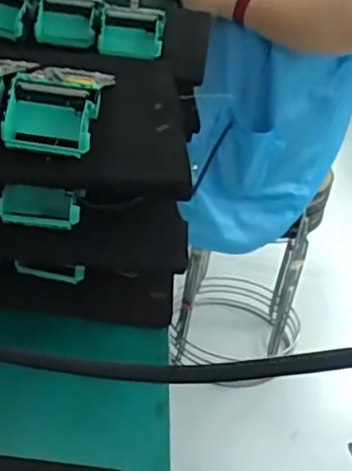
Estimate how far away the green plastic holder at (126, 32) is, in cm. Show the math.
Opposite edges: (99, 28), (163, 36)
Real span ≈ 7.1 cm
Apparent span = √((163 − 99)² + (36 − 28)²) = 64 px
Focal length ≈ 590 px
Depth = focal length × real span ÷ apparent span = 590 × 7.1 ÷ 64 = 65.5 cm
